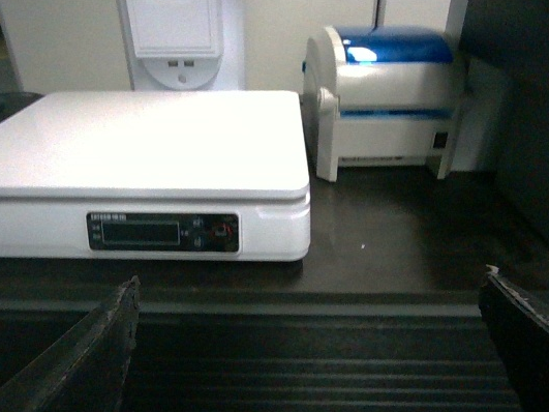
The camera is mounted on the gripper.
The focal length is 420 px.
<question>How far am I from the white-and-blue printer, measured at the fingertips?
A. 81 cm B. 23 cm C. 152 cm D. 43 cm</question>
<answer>D. 43 cm</answer>
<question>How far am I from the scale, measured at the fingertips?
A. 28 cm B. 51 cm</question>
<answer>A. 28 cm</answer>
